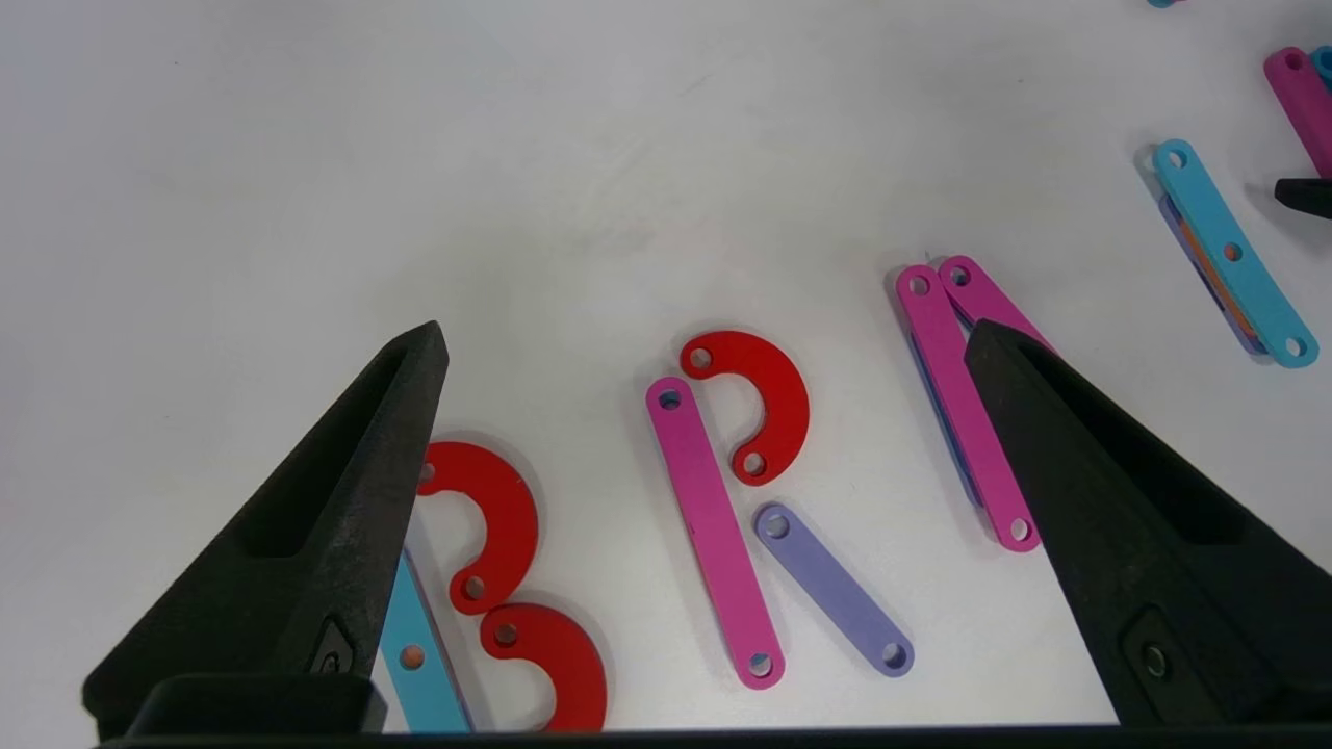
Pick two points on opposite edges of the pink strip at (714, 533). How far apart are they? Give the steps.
Physical size ≈ 13.1 cm
Edges: (662, 378), (767, 687)
Size in the image = √((767 - 662)² + (687 - 378)²) = 326 px
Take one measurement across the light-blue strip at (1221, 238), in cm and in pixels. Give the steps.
Physical size ≈ 11.9 cm
Edges: (1161, 144), (1303, 365)
Size in the image = √((1303 - 1161)² + (365 - 144)²) = 263 px
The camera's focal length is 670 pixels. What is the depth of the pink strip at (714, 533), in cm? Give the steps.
Distance from the camera = focal length · physical size / size in the image = 670 · 13.1 / 326 = 26.9 cm
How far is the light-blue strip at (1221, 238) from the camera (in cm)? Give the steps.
Distance from the camera = focal length · physical size / size in the image = 670 · 11.9 / 263 = 30.3 cm
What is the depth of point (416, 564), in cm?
27.4
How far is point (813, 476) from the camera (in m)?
0.29
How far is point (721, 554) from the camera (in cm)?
27.2
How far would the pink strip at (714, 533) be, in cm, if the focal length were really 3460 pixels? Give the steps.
Distance from the camera = focal length · physical size / size in the image = 3460 · 13.1 / 326 = 139.0 cm
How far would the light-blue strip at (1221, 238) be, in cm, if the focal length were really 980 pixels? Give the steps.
Distance from the camera = focal length · physical size / size in the image = 980 · 11.9 / 263 = 44.3 cm
